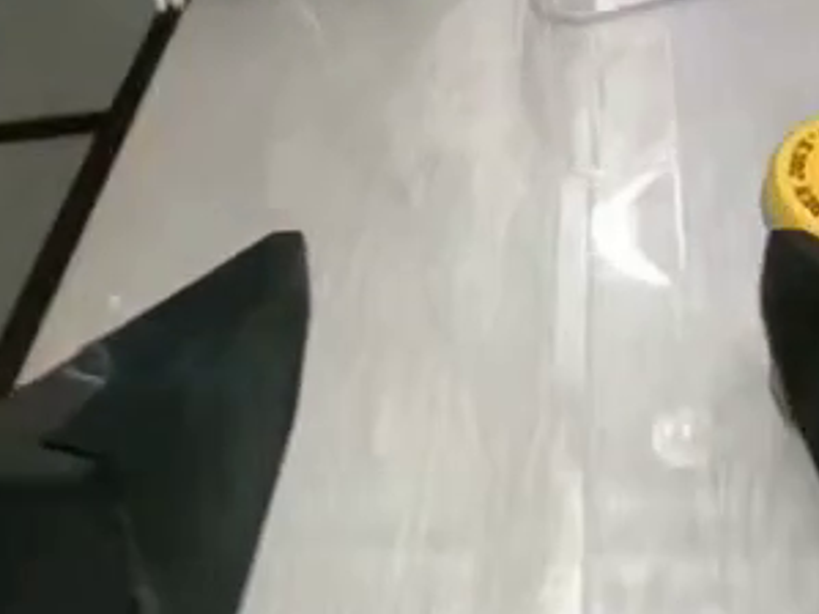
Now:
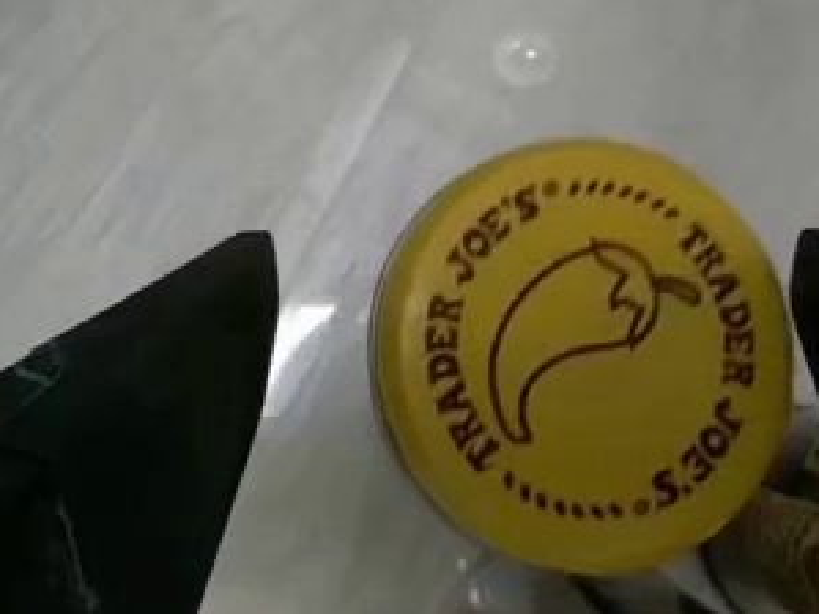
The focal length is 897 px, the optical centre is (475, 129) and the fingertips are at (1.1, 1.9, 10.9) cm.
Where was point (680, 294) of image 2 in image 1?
out of view
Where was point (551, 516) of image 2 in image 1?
out of view
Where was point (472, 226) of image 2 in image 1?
[790, 160]
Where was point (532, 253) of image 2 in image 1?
out of view
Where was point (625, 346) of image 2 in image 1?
out of view
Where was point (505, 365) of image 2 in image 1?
out of view
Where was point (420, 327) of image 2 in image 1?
[796, 200]
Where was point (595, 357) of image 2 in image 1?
out of view
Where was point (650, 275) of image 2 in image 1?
out of view
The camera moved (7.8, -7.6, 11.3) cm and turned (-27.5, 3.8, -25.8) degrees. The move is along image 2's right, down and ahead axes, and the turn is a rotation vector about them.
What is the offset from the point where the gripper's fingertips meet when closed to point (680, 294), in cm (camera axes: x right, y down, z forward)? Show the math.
Match in image 1: out of view, so can't triangulate
Depth by eye ~ 10.3 cm
Right of the camera = (x - centre x) * depth / focal length = (680 - 475) * 10.3 / 897 = 2.4 cm
Down from the camera = (y - centre y) * depth / focal length = (294 - 129) * 10.3 / 897 = 1.9 cm
Offset = (right, down, depth) - fingertips = (2.4, 1.9, 10.3) - (1.1, 1.9, 10.9) = (1.3, 0.0, -0.6) cm
Between the fingers? yes
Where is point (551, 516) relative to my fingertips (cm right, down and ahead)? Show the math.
Match in image 1: out of view, so can't triangulate
Depth by eye ~ 9.5 cm
Right of the camera = (x - centre x) * depth / focal length = (551 - 475) * 9.5 / 897 = 0.8 cm
Down from the camera = (y - centre y) * depth / focal length = (516 - 129) * 9.5 / 897 = 4.1 cm
Offset = (right, down, depth) - fingertips = (0.8, 4.1, 9.5) - (1.1, 1.9, 10.9) = (-0.3, 2.2, -1.4) cm
Between the fingers? maybe
